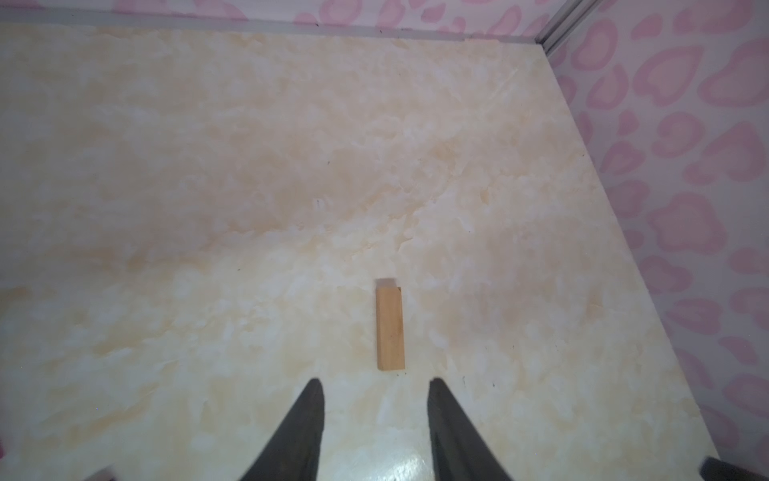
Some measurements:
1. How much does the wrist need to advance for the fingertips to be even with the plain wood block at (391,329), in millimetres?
141 millimetres.
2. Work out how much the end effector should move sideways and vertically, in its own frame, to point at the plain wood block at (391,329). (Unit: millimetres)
Right 15 millimetres, down 111 millimetres.
